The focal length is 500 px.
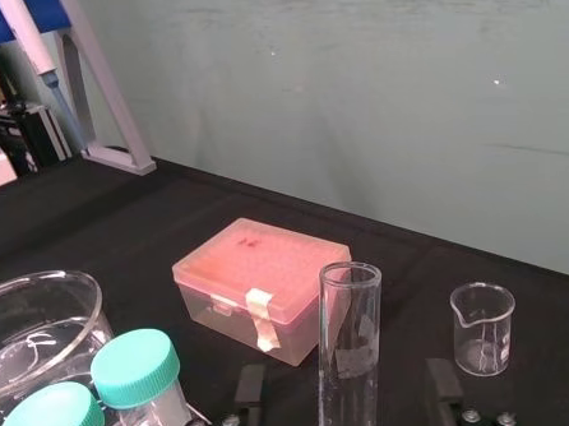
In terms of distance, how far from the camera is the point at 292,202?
0.574 m

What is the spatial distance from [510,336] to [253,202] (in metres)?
0.328

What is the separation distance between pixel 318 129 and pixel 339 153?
0.059 meters

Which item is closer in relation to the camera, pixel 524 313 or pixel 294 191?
pixel 524 313

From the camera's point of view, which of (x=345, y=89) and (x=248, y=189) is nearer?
(x=248, y=189)

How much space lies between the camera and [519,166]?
667 mm

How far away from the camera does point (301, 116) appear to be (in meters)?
0.915

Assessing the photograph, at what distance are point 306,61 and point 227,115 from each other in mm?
280

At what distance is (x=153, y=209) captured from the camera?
2.023 feet

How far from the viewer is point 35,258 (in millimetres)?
566

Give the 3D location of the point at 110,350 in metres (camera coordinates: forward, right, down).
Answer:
(0.224, -0.076, 0.060)

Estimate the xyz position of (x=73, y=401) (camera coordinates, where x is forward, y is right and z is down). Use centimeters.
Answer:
(20.2, -8.2, 7.4)

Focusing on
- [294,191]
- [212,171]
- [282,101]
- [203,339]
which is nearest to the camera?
[203,339]

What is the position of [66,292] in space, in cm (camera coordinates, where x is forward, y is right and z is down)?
(29.0, -12.2, 4.5)

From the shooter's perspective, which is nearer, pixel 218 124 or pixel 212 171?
pixel 218 124

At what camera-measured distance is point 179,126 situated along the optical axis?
1221 millimetres

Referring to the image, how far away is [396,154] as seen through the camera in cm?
80.8

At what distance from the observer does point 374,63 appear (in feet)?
2.456

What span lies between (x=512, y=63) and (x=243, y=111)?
55.9 cm

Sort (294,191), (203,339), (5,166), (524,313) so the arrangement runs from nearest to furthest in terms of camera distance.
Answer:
(524,313) < (203,339) < (294,191) < (5,166)

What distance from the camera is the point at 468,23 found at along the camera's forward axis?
620 millimetres

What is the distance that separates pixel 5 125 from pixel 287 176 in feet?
3.687

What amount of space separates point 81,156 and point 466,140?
0.604m
